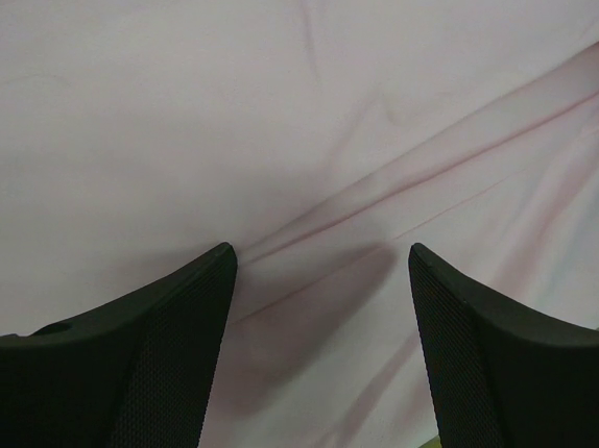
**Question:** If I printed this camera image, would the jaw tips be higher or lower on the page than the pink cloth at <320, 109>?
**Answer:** Lower.

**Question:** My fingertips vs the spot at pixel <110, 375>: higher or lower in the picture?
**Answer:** Higher.

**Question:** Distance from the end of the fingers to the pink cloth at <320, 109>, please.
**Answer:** 5.7 cm.

